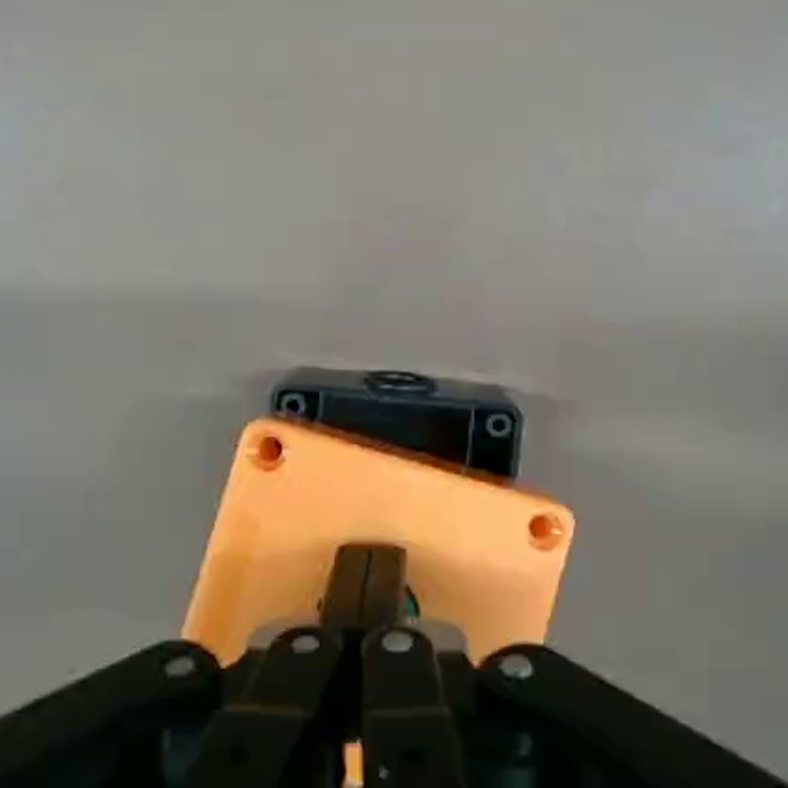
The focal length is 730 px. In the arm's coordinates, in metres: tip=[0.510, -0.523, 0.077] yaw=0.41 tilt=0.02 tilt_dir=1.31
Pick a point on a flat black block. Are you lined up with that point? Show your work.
Flat black block: pixel (396, 415)
Spot straight below the gripper: (386, 482)
Error right in the picture: about 0.004 m
Error up in the picture: about 0.028 m
Picture right, in the arm's axes = (cos(yaw), sin(yaw)) = (cos(0.41), sin(0.41)) = (0.917, 0.399)
Picture up, in the arm's axes = (-sin(yaw), cos(yaw)) = (-0.399, 0.917)
Move = error right * picture right + error up * picture up = 0.004 * (0.917, 0.399) + 0.028 * (-0.399, 0.917) = (-0.008, 0.027) m
Target = tip + move = (0.510, -0.523) + (-0.008, 0.027) = (0.502, -0.496) m
Distance to move = sqrt((-0.008)^2 + 0.027^2) = 0.028 m
Lined up (within 0.02 m)? 0.028 >= 0.02, so no
